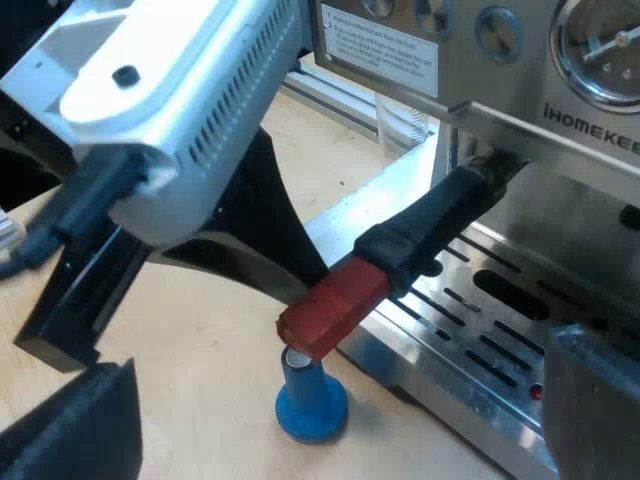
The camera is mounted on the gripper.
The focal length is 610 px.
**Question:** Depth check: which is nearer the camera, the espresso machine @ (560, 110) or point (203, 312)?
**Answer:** The espresso machine @ (560, 110)

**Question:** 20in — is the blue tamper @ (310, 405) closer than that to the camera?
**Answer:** Yes

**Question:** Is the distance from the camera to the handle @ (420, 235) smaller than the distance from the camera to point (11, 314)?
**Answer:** Yes

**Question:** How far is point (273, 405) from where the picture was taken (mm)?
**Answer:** 437mm

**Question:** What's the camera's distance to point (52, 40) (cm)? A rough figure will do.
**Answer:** 17cm

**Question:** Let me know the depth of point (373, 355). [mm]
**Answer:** 415mm

